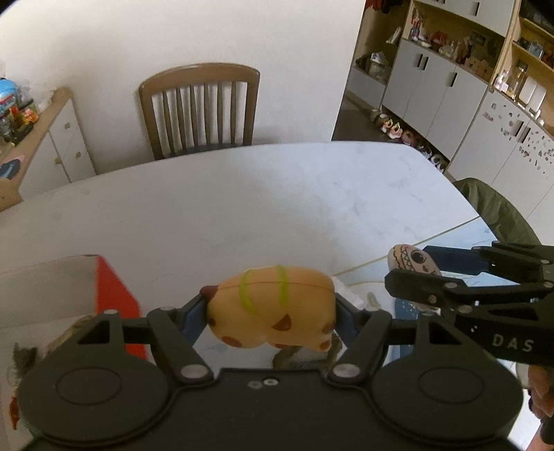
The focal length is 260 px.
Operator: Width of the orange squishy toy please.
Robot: about 0.042 m
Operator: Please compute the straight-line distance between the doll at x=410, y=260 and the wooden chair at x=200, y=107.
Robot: about 1.003 m
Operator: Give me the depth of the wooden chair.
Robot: about 0.914 m
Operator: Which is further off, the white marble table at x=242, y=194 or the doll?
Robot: the white marble table
